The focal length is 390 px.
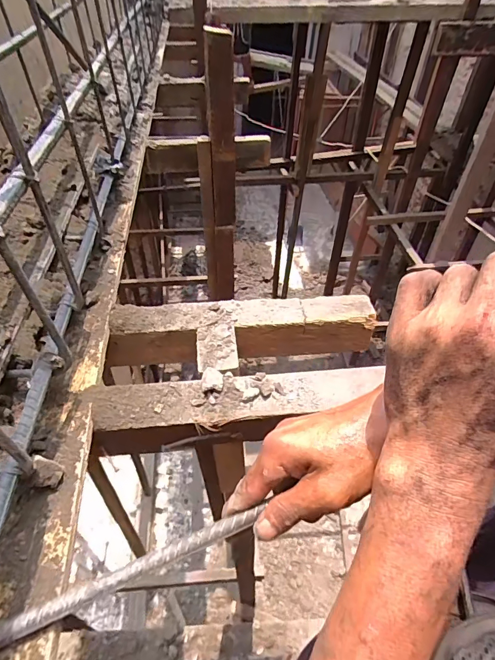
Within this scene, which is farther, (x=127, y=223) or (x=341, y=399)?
(x=127, y=223)

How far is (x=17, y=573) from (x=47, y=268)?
32.2cm

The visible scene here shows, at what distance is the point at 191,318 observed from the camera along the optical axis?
19.02 inches

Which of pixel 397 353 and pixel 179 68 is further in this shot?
pixel 179 68

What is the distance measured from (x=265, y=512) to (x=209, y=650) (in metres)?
1.127

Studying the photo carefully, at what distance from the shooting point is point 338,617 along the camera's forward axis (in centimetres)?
20.9

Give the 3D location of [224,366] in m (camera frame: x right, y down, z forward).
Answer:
(-0.026, 0.040, 0.433)

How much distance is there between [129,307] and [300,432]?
289 mm

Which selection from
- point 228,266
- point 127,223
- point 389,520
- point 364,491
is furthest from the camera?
point 228,266

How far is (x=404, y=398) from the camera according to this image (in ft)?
0.742

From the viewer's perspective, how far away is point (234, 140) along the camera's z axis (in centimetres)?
85.7

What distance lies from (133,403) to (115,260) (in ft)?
0.756

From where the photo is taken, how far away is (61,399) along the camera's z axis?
391mm

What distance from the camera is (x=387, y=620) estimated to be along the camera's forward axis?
0.636 ft

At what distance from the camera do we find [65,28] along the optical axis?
788 millimetres

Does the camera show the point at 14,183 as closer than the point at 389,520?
No

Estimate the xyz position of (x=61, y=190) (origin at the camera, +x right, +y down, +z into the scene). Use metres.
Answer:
(-0.282, -0.211, 0.587)

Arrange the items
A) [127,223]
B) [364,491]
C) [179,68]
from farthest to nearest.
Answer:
1. [179,68]
2. [127,223]
3. [364,491]

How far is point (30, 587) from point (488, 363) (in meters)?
0.341

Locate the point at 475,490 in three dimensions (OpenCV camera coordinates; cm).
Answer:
(11.8, 8.3, 20.4)

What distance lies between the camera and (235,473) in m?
0.667

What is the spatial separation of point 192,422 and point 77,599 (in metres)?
0.169

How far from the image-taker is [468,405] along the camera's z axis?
20.3cm
